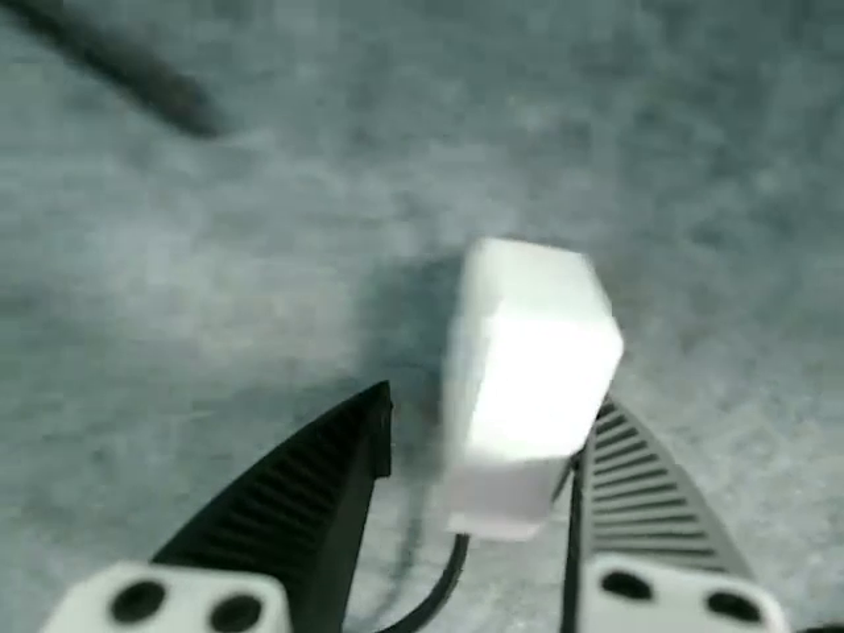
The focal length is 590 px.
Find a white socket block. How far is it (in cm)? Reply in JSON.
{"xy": [534, 346], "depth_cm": 8.6}
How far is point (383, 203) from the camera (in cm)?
9.8
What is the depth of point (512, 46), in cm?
8.5
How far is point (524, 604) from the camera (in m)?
0.159
